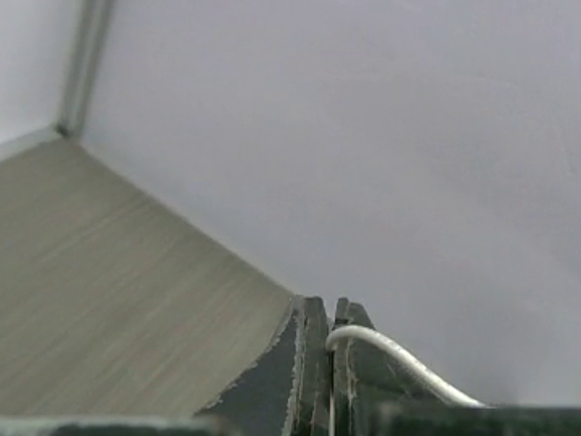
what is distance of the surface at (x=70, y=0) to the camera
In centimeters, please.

Its depth is about 79.6 centimeters.

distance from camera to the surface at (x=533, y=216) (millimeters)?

692 millimeters, roughly.

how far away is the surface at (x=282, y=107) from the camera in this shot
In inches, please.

Somewhere near 30.4 inches.

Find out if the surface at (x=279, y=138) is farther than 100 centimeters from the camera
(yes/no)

No.

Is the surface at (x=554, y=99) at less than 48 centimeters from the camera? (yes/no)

No.

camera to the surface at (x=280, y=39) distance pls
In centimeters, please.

Close to 73.9 centimeters.

